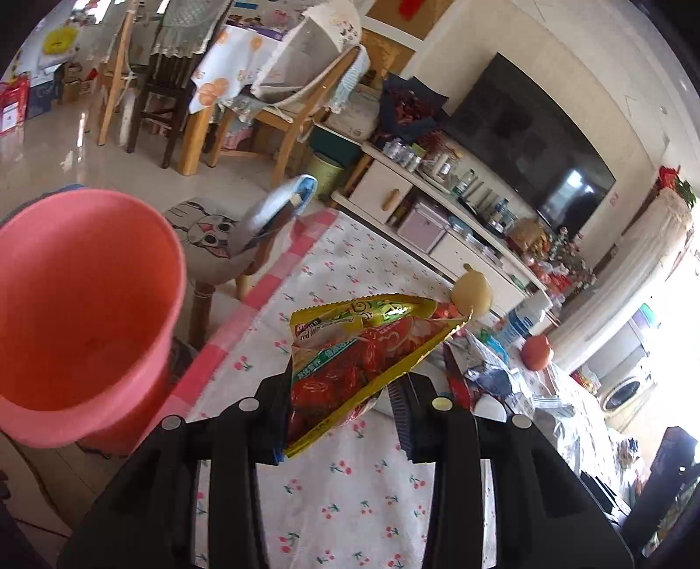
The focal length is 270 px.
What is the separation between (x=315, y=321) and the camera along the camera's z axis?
118 millimetres

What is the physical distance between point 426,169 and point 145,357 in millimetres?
1492

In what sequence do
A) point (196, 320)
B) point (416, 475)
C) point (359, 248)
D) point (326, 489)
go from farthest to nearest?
point (196, 320)
point (359, 248)
point (416, 475)
point (326, 489)

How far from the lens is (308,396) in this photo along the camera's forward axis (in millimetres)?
84

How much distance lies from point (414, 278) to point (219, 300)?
587mm

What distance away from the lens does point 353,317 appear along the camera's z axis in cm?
11.8

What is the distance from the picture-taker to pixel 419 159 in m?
1.250

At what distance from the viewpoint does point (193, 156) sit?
104.1 centimetres

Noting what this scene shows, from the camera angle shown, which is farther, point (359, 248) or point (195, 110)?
point (195, 110)

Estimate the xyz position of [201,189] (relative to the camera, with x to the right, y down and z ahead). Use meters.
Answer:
(-0.688, -0.460, 1.092)

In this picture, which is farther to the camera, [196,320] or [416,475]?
[196,320]

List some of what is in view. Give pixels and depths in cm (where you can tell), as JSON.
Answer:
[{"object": "red-and-yellow snack wrapper", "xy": [362, 350], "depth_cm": 9.5}, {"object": "pink bucket", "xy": [88, 307]}]

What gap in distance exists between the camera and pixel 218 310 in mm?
726

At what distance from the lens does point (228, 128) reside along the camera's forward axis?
3.796 ft

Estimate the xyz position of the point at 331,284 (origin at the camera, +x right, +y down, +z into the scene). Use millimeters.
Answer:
(-17, -2, 327)

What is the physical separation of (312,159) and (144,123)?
122.1cm

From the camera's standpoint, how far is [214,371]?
7.04 inches

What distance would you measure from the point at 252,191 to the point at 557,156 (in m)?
1.869
